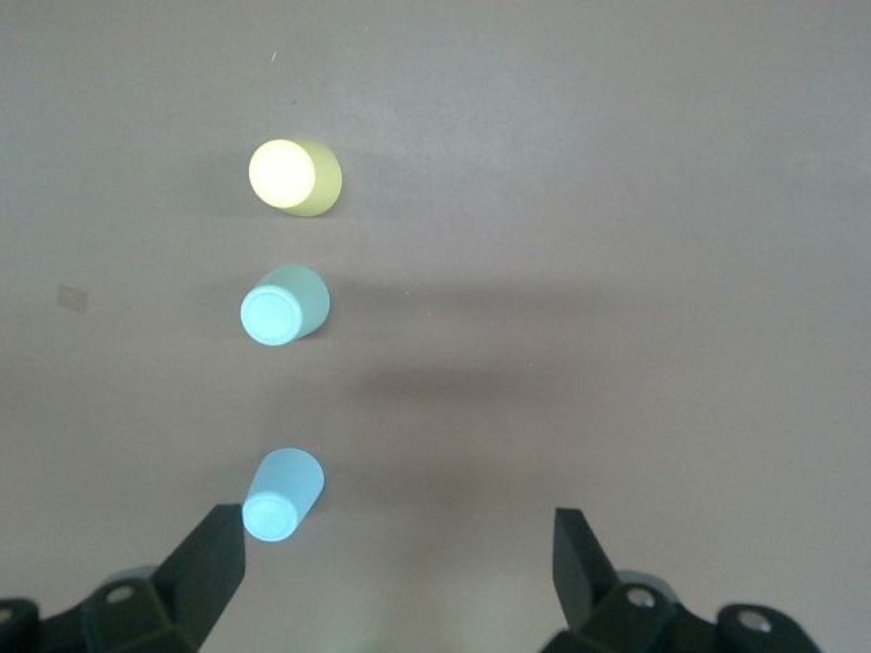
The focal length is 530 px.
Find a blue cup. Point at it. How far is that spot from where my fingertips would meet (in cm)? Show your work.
Where the fingertips would meet: at (404, 520), depth ≈ 16.4 cm
Blue cup: at (289, 479), depth ≈ 54.9 cm
Ahead = object depth − fingertip depth = 54.9 − 16.4 = 38.5 cm
Right of the fingertips ≈ -14.6 cm
Down from the fingertips ≈ 9.8 cm
Distance = √(ahead² + right² + down²) = √(38.5² + (-14.6)² + 9.8²) = 42.3 cm
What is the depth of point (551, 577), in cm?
64.0
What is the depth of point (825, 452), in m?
0.603
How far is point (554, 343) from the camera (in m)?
0.569
